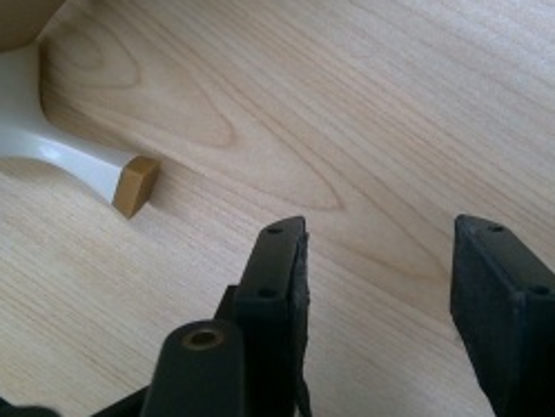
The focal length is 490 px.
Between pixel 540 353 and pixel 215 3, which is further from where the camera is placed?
pixel 215 3

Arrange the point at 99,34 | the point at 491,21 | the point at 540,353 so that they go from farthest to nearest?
the point at 99,34 > the point at 491,21 > the point at 540,353

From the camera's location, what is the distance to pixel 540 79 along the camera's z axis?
5.41 inches

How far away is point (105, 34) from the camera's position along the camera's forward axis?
0.16 m

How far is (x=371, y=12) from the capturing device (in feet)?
0.48

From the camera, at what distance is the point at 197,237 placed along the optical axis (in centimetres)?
16.2

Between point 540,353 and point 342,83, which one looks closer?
point 540,353

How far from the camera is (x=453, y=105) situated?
143mm

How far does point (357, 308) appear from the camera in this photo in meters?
0.15

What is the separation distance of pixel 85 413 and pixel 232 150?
10.4 centimetres

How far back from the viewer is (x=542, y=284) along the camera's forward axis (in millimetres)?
69

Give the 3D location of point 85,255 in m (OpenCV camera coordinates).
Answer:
(-0.063, 0.016, 0.170)

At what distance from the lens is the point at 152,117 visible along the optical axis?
16.2 centimetres

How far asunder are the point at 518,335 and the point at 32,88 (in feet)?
0.49

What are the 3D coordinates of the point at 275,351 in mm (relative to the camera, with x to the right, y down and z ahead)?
(0, 22, 75)

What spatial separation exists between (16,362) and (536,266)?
6.77 inches

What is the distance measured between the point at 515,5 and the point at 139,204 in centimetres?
12.8

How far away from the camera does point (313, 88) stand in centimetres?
15.2

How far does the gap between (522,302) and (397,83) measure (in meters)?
0.10

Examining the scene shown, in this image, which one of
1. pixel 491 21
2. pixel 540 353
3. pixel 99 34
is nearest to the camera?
pixel 540 353

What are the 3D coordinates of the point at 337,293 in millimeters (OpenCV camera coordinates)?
(20, 27, 153)

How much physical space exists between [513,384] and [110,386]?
14.1 centimetres

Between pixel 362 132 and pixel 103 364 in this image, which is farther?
pixel 103 364
